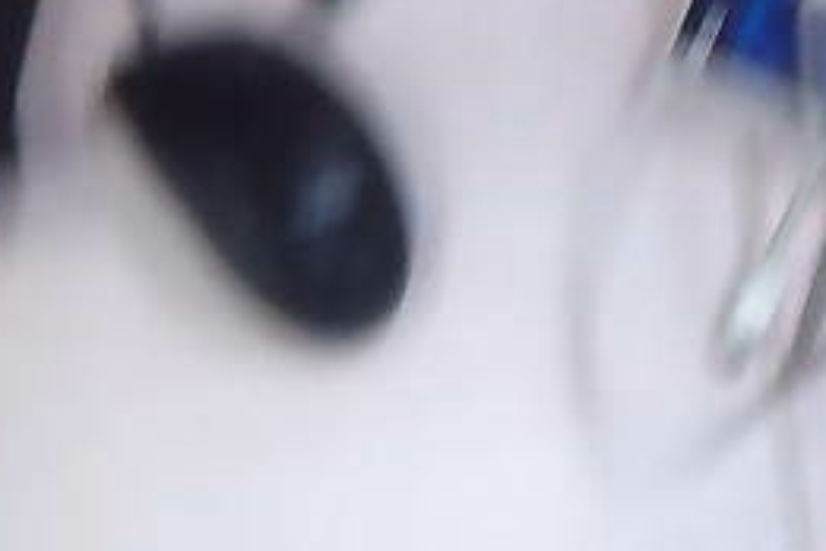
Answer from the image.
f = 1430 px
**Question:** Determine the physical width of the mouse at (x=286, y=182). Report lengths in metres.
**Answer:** about 0.053 metres

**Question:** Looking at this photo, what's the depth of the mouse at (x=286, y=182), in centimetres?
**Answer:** about 38.9 centimetres

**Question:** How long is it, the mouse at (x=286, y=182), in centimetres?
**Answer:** about 9.8 centimetres

